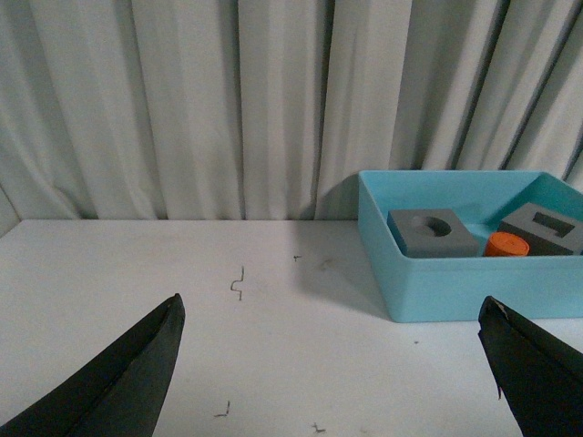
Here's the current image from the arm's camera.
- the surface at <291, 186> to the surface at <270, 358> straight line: 29.0cm
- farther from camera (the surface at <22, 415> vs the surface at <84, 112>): the surface at <84, 112>
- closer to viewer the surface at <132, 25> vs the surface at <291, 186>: the surface at <132, 25>
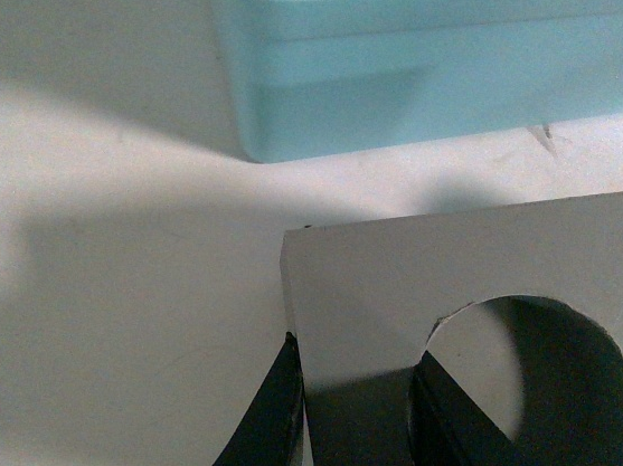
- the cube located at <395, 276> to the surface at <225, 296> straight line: 9.9cm
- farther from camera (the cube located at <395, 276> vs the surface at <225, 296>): the surface at <225, 296>
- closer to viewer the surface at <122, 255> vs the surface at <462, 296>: the surface at <462, 296>
